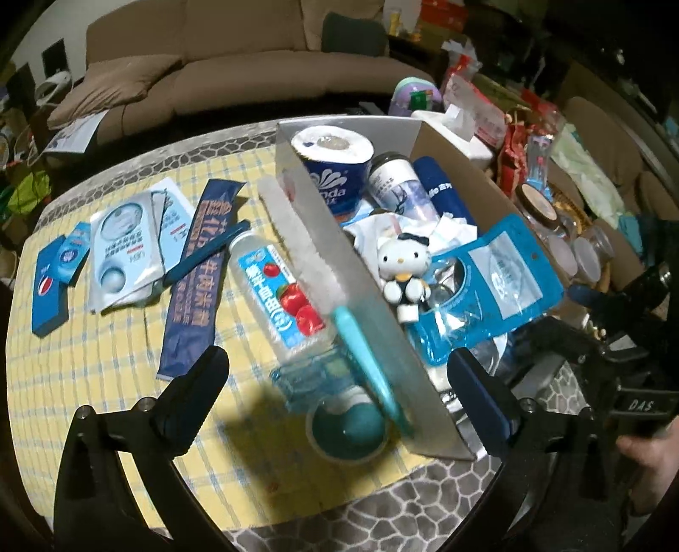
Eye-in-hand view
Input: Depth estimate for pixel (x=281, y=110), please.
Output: 34.4 inches.
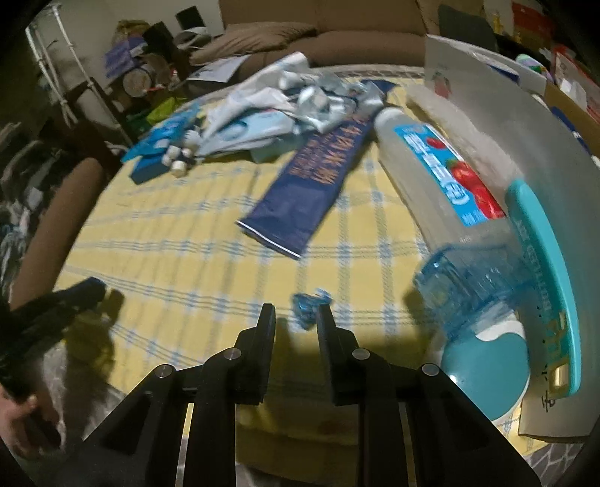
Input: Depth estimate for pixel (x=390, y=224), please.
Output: 6.5 inches.
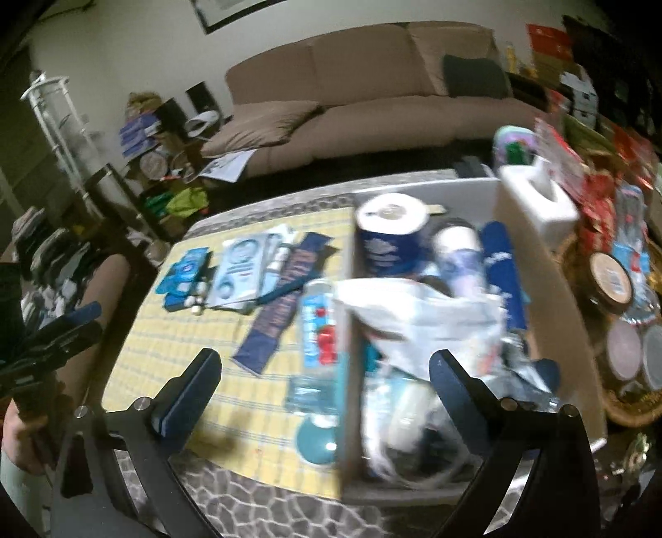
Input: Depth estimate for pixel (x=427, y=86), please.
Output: 43.1 inches.
